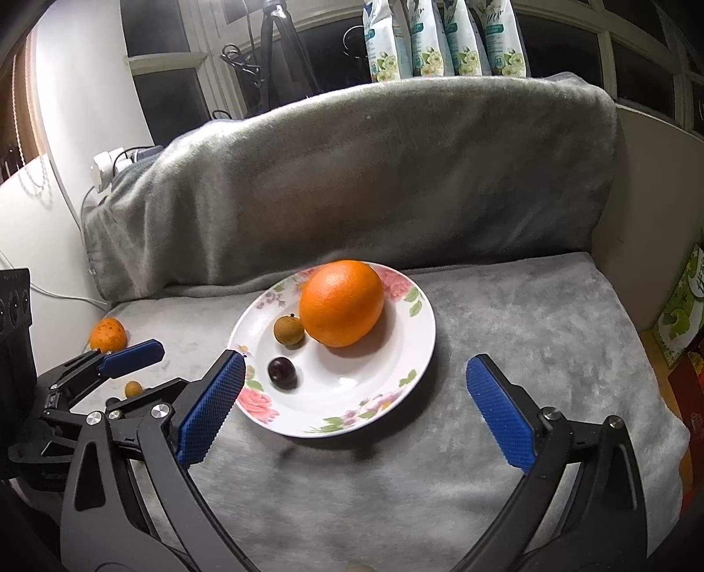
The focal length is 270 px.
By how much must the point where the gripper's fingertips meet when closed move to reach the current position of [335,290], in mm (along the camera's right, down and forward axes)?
(-15, -27, 71)

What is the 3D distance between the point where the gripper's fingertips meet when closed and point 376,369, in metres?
0.085

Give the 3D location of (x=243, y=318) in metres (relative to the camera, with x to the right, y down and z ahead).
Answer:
(-0.108, 0.040, 0.248)

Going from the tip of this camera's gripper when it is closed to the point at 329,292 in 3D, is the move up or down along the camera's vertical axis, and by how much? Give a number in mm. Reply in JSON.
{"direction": "up", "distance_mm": 25}

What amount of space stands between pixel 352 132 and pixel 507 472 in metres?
0.283

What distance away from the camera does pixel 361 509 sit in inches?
4.85

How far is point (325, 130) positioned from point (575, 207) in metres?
0.266

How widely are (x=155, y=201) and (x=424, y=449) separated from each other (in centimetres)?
38.4

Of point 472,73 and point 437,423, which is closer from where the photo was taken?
point 437,423

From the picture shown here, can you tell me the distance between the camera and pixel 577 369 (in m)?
0.149

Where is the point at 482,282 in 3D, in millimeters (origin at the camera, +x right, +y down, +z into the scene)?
(128, 4, 249)

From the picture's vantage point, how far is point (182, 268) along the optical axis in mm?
348

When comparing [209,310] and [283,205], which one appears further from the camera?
[209,310]

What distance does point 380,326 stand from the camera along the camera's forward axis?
0.233 meters

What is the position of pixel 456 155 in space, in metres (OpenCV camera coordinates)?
(0.091, -0.109, 0.211)

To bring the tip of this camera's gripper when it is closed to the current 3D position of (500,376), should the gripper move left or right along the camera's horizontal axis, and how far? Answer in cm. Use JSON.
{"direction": "right", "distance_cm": 5.3}

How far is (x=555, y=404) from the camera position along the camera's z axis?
13.8 cm

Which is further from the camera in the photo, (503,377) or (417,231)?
(417,231)

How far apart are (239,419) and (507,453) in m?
0.208

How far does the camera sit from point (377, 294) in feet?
0.704

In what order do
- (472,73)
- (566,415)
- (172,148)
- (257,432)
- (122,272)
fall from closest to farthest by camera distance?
(566,415) < (257,432) < (172,148) < (472,73) < (122,272)

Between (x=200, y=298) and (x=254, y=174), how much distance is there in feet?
0.698

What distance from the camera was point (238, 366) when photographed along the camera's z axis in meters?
0.101

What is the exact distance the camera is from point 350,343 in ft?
0.696

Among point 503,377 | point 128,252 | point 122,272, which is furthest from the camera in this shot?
point 122,272

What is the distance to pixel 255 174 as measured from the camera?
0.788 feet

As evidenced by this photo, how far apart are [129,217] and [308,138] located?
28.2 centimetres
